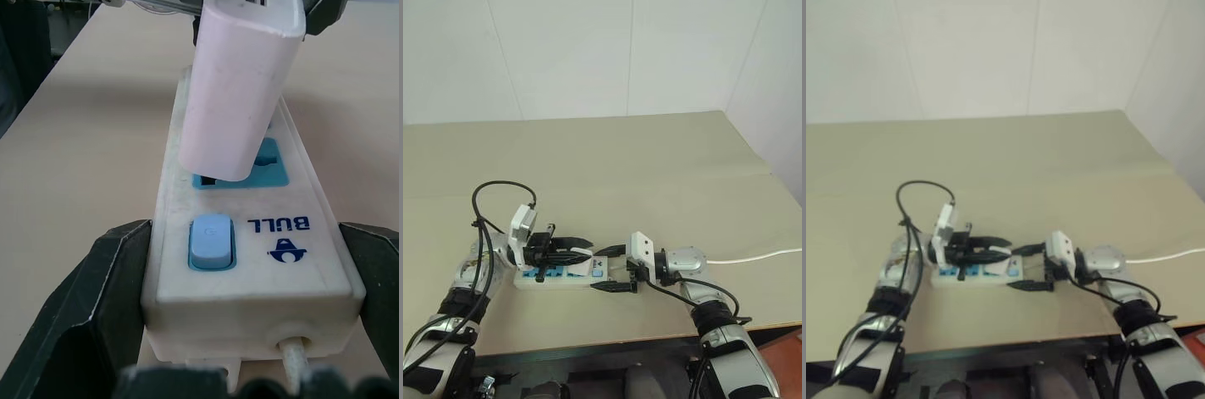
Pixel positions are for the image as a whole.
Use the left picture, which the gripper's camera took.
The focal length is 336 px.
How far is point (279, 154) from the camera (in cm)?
12.3
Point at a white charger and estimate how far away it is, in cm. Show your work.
Pixel: (241, 86)
Opposite edges: (190, 77), (280, 92)
Apparent span = sqrt((280 - 190)^2 + (92 - 77)^2) = 91 px
True span: about 2.3 cm
Distance from the camera = focal length * true span / apparent span = 336 * 2.3 / 91 = 8.5 cm
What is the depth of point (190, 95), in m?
0.087
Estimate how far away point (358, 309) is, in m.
0.080
